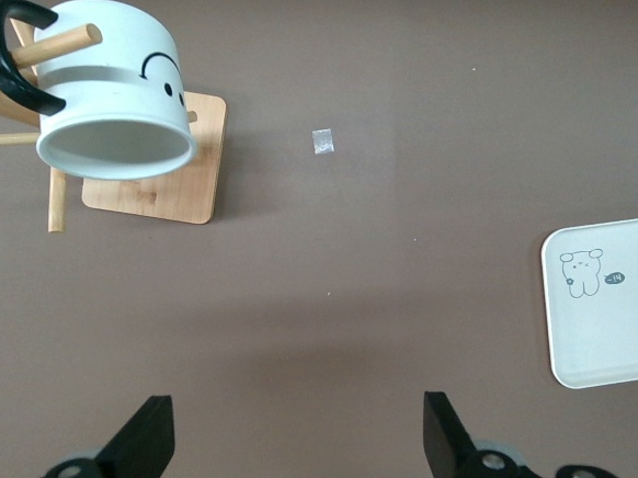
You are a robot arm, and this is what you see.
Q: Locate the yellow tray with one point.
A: I don't see a yellow tray.
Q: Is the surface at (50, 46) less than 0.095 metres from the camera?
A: No
